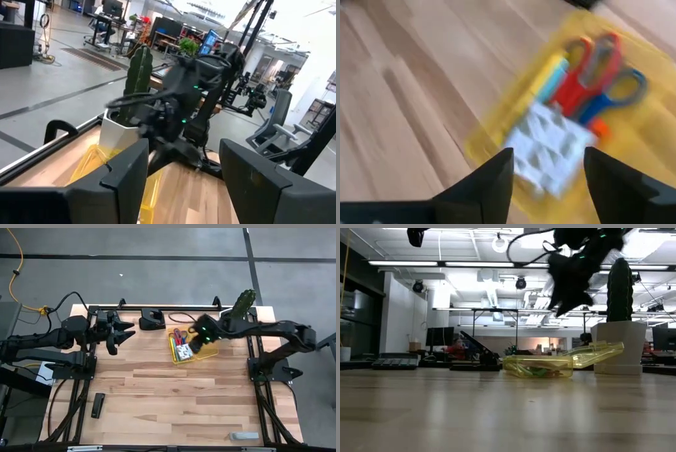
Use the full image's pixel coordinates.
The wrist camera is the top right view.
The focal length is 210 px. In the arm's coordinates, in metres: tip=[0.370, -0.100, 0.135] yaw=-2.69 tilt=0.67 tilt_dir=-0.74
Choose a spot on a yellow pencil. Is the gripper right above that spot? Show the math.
Yellow pencil: pixel (547, 73)
Where the gripper would land: (574, 165)
Offset right in the image ≈ -0.029 m
Offset up in the image ≈ 0.108 m
Image right, in the arm's axes = (cos(yaw), sin(yaw)) = (cos(-2.69), sin(-2.69)) = (-0.900, -0.436)
Image up, in the arm's axes = (-sin(yaw), cos(yaw)) = (0.436, -0.900)
Move = offset right × image right + offset up × image up = -0.029 × (-0.900, -0.436) + 0.108 × (0.436, -0.900) = (0.073, -0.085) m
Goal = tip + move = (0.370, -0.100) + (0.073, -0.085) = (0.443, -0.185) m
Distance to move = √(0.073² + (-0.085)²) = 0.112 m
Lined up (within 0.02 m)? 0.112 ≥ 0.02, so no
